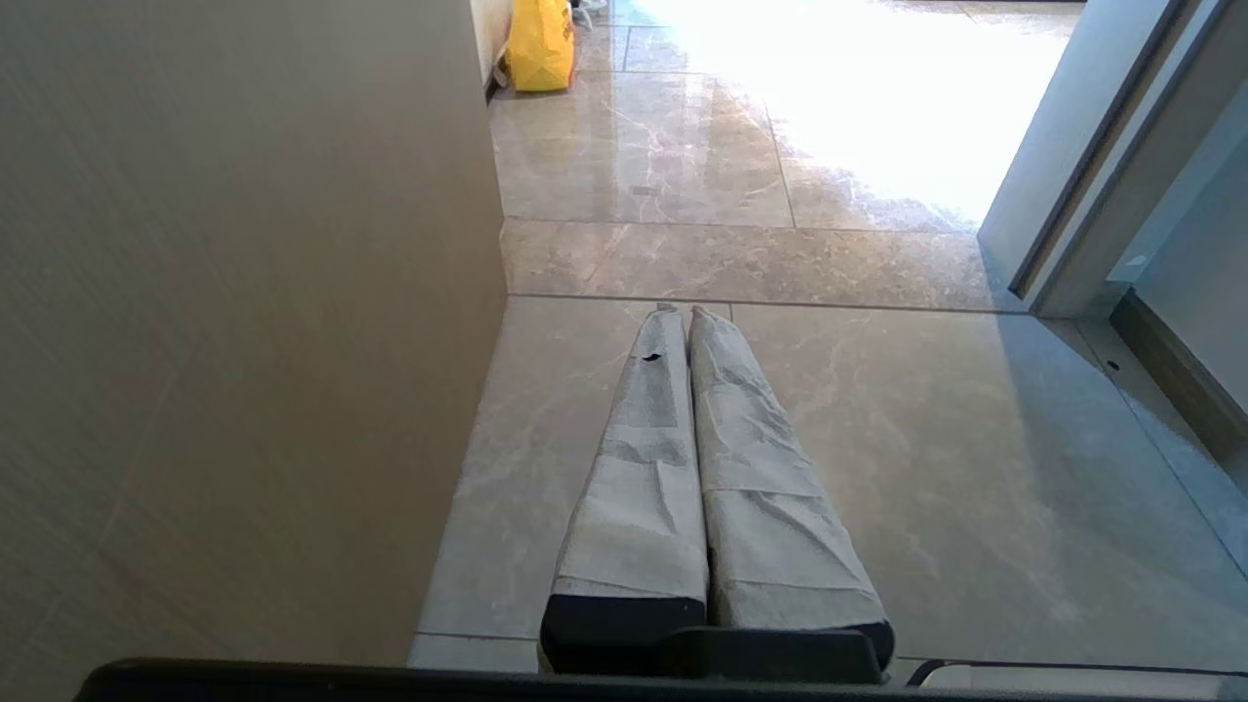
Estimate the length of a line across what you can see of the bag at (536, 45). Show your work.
Actual span ≈ 17.8 cm
Endpoints: (508, 45), (573, 45)
Apparent span = 573 - 508 = 65 px
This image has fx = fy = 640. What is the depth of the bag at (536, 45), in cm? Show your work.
Depth = focal length · actual span / apparent span = 640 · 17.8 / 65 = 175.3 cm
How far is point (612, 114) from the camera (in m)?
1.686
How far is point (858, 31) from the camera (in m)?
2.172
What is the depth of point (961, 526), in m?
0.829
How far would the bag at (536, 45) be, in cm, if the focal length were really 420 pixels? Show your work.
Depth = focal length · actual span / apparent span = 420 · 17.8 / 65 = 115.0 cm
